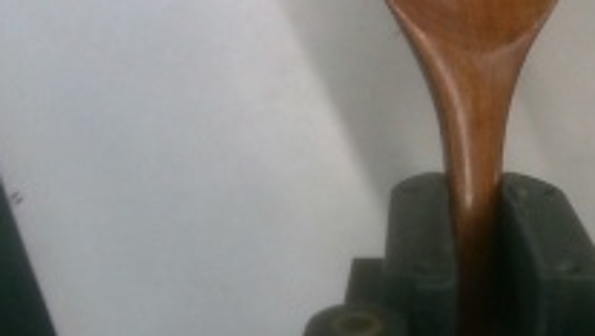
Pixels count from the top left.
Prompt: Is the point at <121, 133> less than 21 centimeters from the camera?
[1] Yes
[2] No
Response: 1

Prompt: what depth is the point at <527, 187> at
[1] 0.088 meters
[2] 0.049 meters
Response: 1

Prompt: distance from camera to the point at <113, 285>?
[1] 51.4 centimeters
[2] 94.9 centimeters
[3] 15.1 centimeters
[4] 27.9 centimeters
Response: 3

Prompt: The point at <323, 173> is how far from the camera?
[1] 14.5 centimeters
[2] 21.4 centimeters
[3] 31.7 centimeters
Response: 1

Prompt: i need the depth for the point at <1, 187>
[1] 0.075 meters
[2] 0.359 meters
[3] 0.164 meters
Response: 3

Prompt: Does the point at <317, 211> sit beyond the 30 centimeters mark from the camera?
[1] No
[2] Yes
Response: 1

